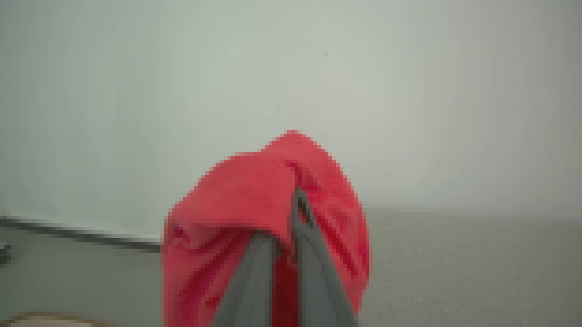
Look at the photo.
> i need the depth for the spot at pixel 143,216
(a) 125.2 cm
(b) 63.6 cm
(b)
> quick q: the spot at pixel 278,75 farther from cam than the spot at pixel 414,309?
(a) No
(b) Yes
(b)
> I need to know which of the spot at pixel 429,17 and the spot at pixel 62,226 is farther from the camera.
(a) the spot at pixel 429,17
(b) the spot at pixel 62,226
(b)
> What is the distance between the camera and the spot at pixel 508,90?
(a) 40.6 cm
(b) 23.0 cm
(a)
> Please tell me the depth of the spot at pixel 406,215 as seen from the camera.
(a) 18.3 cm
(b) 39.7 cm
(b)
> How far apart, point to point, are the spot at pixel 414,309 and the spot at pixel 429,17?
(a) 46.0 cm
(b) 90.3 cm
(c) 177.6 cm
(a)
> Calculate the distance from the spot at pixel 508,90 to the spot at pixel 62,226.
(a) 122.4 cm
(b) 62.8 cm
(a)
